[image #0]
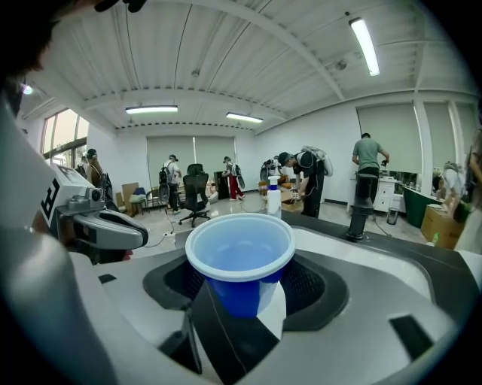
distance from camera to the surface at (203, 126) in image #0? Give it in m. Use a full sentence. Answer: The depth of the surface at (203, 126) in image #0 is 4.01 meters.
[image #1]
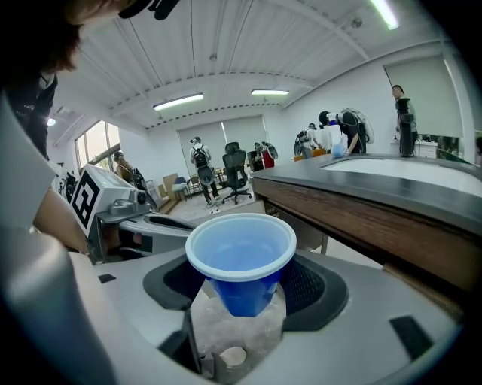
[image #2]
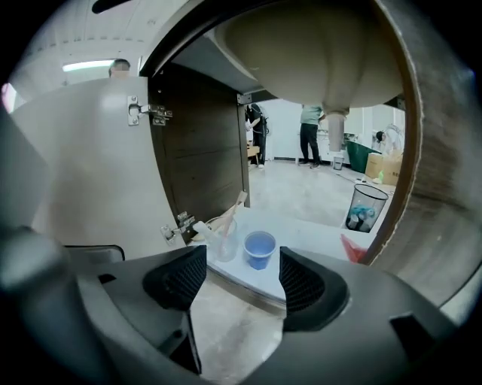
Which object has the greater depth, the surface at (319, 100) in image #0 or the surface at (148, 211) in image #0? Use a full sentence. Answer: Between the surface at (319, 100) in image #0 and the surface at (148, 211) in image #0, the more distant from the lens is the surface at (148, 211) in image #0.
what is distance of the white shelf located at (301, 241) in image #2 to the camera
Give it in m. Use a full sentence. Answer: The white shelf located at (301, 241) in image #2 lies at roughly 0.31 meters from the camera.
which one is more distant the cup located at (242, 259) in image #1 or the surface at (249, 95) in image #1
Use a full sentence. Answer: Comparing the cup located at (242, 259) in image #1 with the surface at (249, 95) in image #1, the object at greater depth is the surface at (249, 95) in image #1.
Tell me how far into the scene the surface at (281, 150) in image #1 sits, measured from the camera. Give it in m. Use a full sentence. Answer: The scene depth at the surface at (281, 150) in image #1 is 4.76 meters.
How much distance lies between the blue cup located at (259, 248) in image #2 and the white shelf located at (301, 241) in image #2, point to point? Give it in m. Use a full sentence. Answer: The distance of the blue cup located at (259, 248) in image #2 from the white shelf located at (301, 241) in image #2 is about 0.14 meters.
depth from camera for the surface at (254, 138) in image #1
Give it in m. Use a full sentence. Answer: The scene depth at the surface at (254, 138) in image #1 is 4.53 meters.
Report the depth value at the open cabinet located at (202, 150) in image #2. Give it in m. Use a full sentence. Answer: The camera is separated from the open cabinet located at (202, 150) in image #2 by 0.35 meters.
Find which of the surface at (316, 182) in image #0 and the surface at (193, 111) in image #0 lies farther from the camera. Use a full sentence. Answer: Of the two, the surface at (316, 182) in image #0 and the surface at (193, 111) in image #0, the farther is the surface at (193, 111) in image #0.
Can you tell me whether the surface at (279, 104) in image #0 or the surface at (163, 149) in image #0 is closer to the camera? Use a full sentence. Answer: Between the surface at (279, 104) in image #0 and the surface at (163, 149) in image #0, the one that comes first in depth is the surface at (279, 104) in image #0.
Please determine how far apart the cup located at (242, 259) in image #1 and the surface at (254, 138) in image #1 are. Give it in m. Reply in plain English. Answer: Straight-line distance, the cup located at (242, 259) in image #1 to the surface at (254, 138) in image #1: 5.04 meters.
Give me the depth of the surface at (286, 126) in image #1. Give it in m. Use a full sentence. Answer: The distance from the camera to the surface at (286, 126) in image #1 is 4.53 meters.
